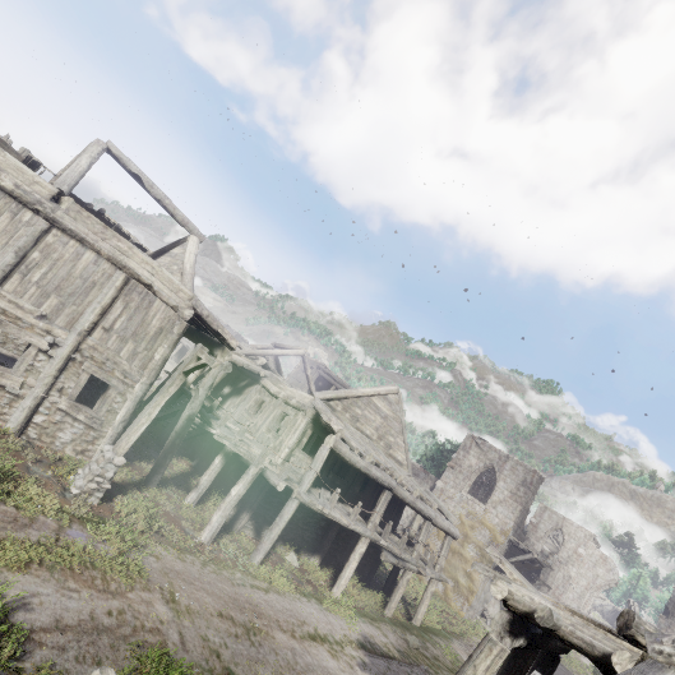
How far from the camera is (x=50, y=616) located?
21.7 feet

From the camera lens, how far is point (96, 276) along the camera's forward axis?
11.6 meters

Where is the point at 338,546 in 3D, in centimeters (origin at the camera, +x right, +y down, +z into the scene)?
(5, 1005, 2036)

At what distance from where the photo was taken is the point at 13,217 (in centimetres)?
1009

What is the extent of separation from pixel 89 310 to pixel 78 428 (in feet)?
11.5

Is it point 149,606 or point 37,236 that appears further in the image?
point 37,236

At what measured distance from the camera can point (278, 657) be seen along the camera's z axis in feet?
33.4

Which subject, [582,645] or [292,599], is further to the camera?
[292,599]

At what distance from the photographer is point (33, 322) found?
1080 centimetres

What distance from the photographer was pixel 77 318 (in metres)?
11.5

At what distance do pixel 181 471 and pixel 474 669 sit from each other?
13.2 metres

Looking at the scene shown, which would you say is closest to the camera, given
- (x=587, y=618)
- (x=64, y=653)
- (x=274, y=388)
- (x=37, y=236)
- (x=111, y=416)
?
(x=64, y=653)

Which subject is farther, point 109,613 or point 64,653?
point 109,613

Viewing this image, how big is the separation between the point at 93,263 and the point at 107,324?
5.95ft

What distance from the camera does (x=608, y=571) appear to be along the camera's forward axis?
148ft

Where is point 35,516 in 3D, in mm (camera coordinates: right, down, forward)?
(-6080, 3570, 8325)

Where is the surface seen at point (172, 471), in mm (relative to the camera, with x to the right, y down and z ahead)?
(-6938, 5601, 17433)

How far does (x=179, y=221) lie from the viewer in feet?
55.7

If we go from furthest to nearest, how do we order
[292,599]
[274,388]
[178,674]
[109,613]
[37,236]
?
[274,388] → [292,599] → [37,236] → [109,613] → [178,674]

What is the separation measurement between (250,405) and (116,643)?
1380cm

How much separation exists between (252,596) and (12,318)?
9.96 metres

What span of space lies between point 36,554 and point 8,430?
15.5ft

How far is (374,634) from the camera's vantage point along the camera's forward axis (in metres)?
16.0
